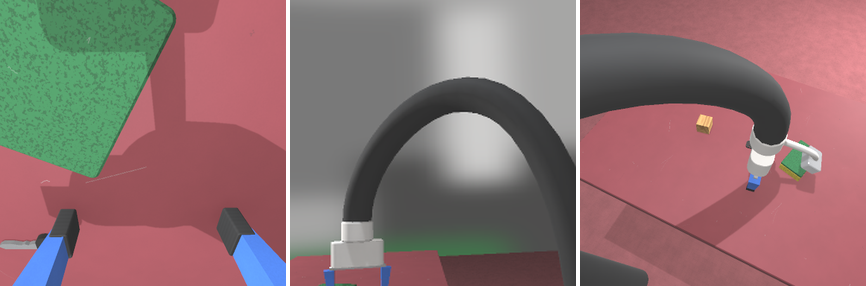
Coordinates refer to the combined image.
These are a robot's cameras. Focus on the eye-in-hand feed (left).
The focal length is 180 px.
Prompt: How far back from the lens is the point at column 36, row 213, in inches? Format: JSON
Response: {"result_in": 4.6}

Prompt: Ranking the sponge at pixel column 54, row 58 and the point at column 128, row 155 by distance from the camera, which comes out farther? Format: JSON
Response: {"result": "point at column 128, row 155"}

Prompt: Could you work out the distance between the sponge at pixel column 54, row 58 and the point at column 260, row 97, in inches? Format: JSON
Response: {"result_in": 3.4}

Prompt: camera to the point at column 260, row 97 distance pls
Answer in inches. Format: JSON
Response: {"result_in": 3.4}

